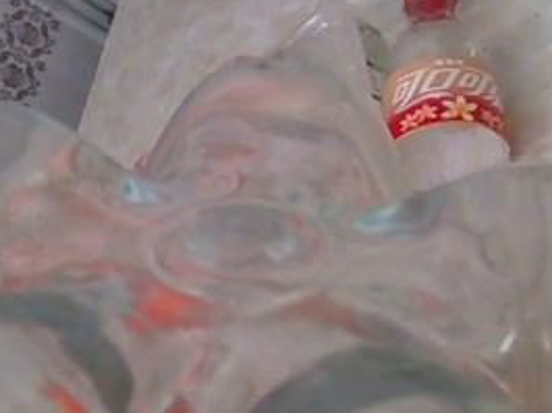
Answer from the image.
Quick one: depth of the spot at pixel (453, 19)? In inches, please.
18.8 inches.

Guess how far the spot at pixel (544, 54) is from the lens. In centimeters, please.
45.2 centimeters.

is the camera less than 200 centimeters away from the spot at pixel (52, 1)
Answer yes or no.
Yes.

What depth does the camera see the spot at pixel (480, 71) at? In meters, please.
0.429 meters.

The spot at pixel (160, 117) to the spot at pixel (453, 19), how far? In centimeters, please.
35.7 centimeters.

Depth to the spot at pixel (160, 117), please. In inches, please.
30.2 inches.

